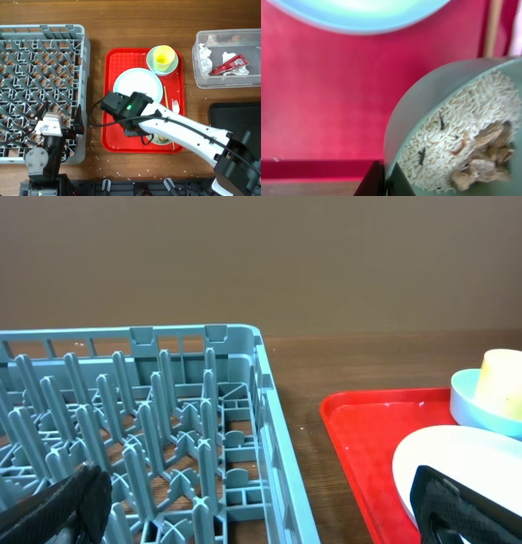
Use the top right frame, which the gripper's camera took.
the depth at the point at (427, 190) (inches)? About 5 in from the camera.
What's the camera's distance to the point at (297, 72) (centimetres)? I'd say 15 cm.
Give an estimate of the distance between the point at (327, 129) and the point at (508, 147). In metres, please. Just about 0.15 m.
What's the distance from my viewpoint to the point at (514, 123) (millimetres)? Roughly 130 mm.
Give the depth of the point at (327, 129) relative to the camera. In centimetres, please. Around 17 cm.
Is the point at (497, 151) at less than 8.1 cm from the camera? nope
